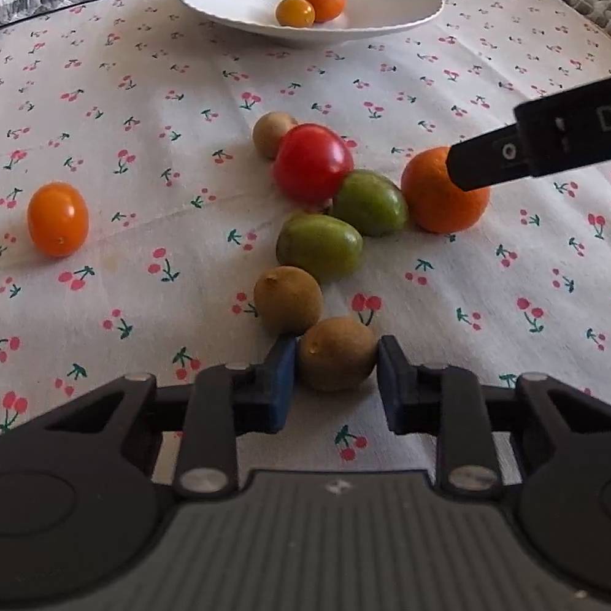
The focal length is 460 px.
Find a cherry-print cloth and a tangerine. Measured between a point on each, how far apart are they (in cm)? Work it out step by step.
Cherry-print cloth: pixel (604, 278), depth ~ 20.9 cm
Tangerine: pixel (440, 206), depth ~ 20.1 cm
Offset in the image plane ~ 10.0 cm
Depth offset = 20.9 - 20.1 = 0.8 cm
Straight-line distance = sqrt(offset in the image plane**2 + depth offset**2) = sqrt(10.0**2 + 0.8**2) = 10.0 cm
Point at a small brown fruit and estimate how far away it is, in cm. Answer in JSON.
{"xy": [338, 350], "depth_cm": 13.6}
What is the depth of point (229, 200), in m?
0.216
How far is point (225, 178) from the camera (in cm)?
22.6
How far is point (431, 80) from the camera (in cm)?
31.1
